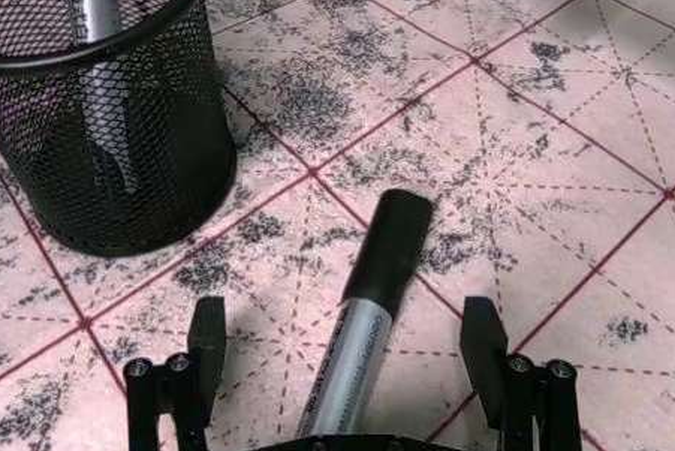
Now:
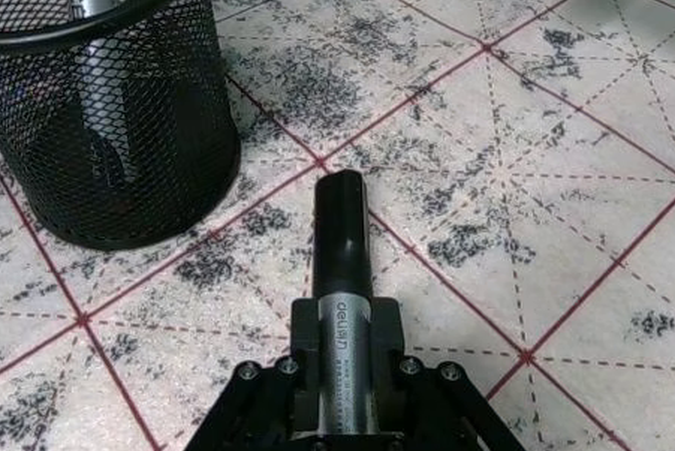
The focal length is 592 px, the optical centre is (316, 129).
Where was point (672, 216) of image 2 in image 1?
[649, 226]
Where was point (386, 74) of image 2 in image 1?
[378, 86]
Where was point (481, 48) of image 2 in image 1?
[469, 61]
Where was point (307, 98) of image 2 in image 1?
[301, 109]
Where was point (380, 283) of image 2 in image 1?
hidden
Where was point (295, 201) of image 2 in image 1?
[289, 210]
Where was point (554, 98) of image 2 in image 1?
[539, 110]
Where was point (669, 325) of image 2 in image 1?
[643, 331]
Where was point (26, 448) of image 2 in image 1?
[32, 445]
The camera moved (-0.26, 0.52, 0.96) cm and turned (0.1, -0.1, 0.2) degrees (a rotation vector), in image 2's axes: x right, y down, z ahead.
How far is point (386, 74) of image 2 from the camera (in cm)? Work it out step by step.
In image 1: (378, 86)
Lens distortion: small
Without the rotation = (378, 86) rotated by (-0.1, 0.1, -0.2) degrees = (379, 87)
Disparity in y = 87 - 74 = 13 px
Pixels from centre = 87 - 129 = -42 px
Depth = (focal length × move down - pixels from centre × move ahead) / disparity = (592 × 0.52 - (-42) × 0.96) / 13 = (307.84 - (-40.32)) / 13 = 348.16 / 13 = 26.8 cm
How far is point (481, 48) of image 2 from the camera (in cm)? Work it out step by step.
In image 1: (469, 61)
Lens distortion: small
Without the rotation = (469, 61) rotated by (-0.1, 0.1, -0.2) degrees = (470, 61)
Disparity in y = 61 - 48 = 13 px
Pixels from centre = 61 - 129 = -68 px
Depth = (focal length × move down - pixels from centre × move ahead) / disparity = (592 × 0.52 - (-68) × 0.96) / 13 = (307.84 - (-65.28)) / 13 = 373.12 / 13 = 28.7 cm
